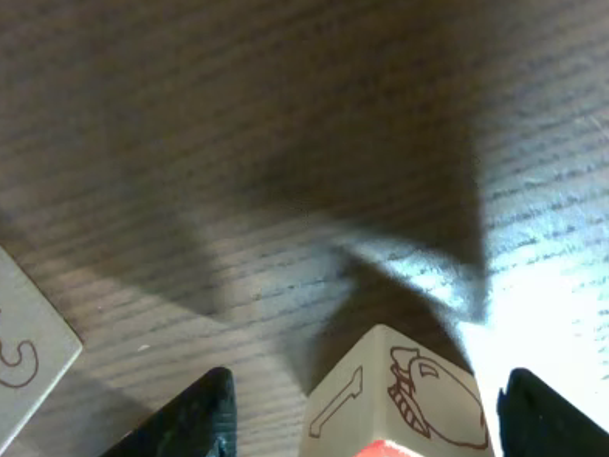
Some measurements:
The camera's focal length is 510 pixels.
From the surface at (306,420) to the surface at (456,30) it is 8.4 cm.
From the surface at (400,450) to the surface at (168,44) it is 7.7 cm.
From the surface at (344,118) to the surface at (459,216) it is 2.8 cm.
